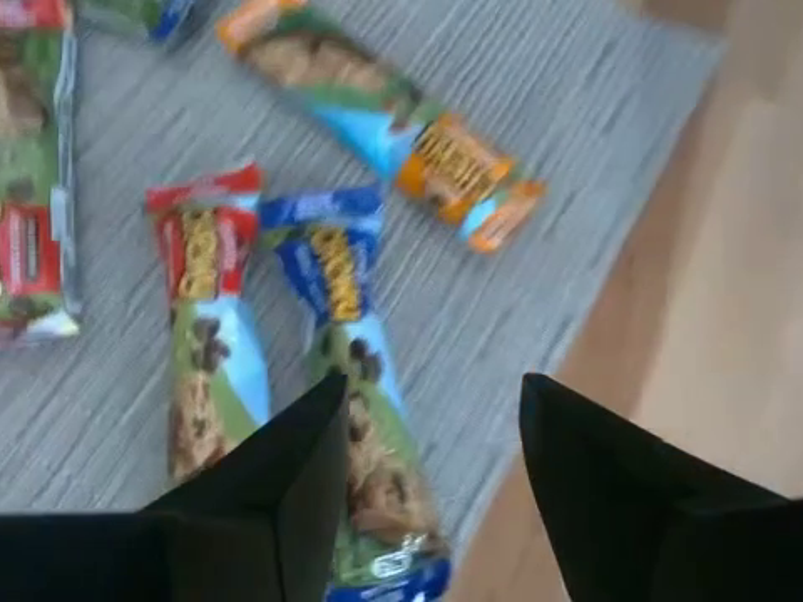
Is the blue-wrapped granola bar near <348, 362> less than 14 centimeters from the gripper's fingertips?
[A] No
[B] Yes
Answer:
[B] Yes
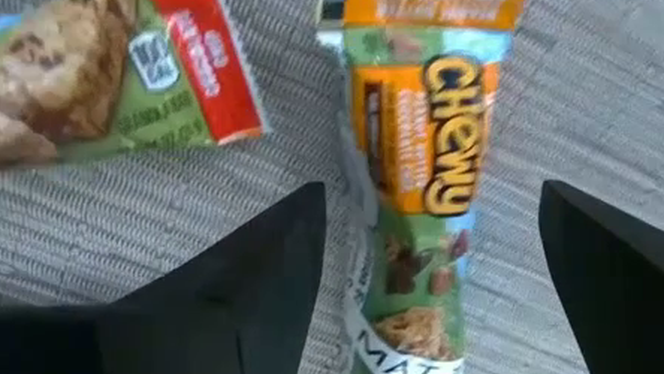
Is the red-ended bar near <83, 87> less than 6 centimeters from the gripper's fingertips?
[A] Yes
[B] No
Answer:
[B] No
